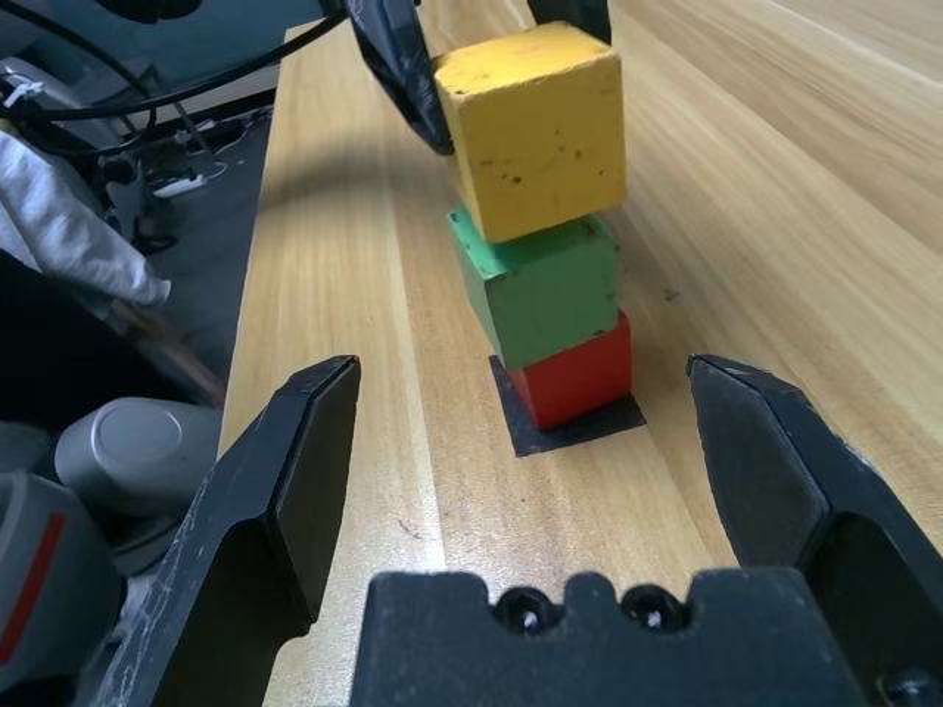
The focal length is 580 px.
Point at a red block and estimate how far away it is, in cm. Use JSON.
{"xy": [587, 376], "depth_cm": 20.5}
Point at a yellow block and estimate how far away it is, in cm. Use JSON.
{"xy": [532, 99], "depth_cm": 13.2}
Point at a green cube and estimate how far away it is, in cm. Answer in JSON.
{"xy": [541, 287], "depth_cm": 16.9}
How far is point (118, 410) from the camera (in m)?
0.442
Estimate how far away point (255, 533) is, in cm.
7.9
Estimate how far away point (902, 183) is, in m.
0.269
